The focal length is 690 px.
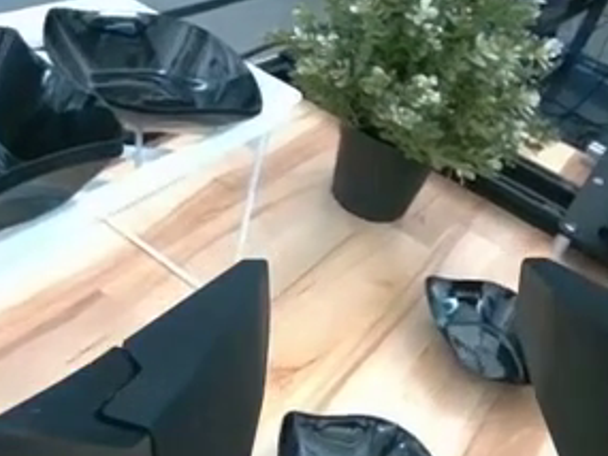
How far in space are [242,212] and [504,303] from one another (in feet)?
0.654

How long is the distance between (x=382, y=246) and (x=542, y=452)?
0.607 feet

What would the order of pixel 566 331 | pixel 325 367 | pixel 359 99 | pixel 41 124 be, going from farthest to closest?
1. pixel 359 99
2. pixel 325 367
3. pixel 41 124
4. pixel 566 331

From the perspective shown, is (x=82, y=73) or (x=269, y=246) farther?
(x=269, y=246)

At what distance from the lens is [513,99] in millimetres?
434

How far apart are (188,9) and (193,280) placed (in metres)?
2.548

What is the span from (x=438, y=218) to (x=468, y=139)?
0.135 metres

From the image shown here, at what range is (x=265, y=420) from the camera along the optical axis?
0.385m

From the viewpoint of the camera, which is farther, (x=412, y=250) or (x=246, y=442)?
(x=412, y=250)

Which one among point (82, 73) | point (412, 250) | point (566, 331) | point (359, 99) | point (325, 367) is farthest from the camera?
point (412, 250)

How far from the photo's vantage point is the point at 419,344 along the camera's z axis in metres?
0.457

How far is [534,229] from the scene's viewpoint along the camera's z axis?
0.592 metres

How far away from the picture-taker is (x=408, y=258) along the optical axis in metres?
0.522

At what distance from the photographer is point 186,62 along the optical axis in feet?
1.048

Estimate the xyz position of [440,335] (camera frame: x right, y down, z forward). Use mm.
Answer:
(92, 71, 467)

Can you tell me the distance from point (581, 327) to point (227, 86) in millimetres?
240

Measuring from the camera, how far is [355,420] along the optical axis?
36.7 centimetres

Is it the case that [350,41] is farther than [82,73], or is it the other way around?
[350,41]

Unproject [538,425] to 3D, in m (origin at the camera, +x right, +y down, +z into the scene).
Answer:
(0.144, 0.120, 0.426)

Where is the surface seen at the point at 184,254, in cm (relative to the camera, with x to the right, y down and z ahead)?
(-7.9, 1.7, 47.1)

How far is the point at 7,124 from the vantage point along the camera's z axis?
0.273 m

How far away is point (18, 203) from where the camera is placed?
0.220 meters

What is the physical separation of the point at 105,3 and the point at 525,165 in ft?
1.352
